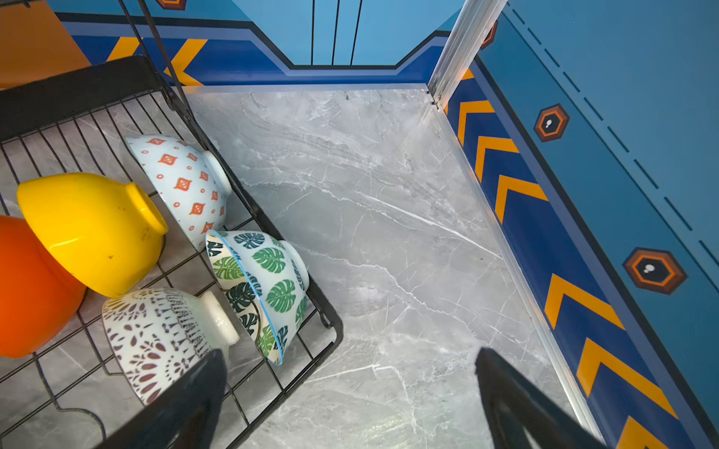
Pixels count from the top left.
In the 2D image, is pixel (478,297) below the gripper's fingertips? no
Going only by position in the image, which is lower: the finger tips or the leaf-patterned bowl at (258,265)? the finger tips
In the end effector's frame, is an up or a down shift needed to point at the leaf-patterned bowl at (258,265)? down
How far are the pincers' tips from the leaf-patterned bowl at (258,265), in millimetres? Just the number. 116
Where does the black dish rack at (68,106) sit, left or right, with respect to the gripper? left
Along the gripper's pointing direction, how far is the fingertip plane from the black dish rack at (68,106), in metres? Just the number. 0.266
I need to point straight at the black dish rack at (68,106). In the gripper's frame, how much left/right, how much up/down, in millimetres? 349 to the left, 66 up
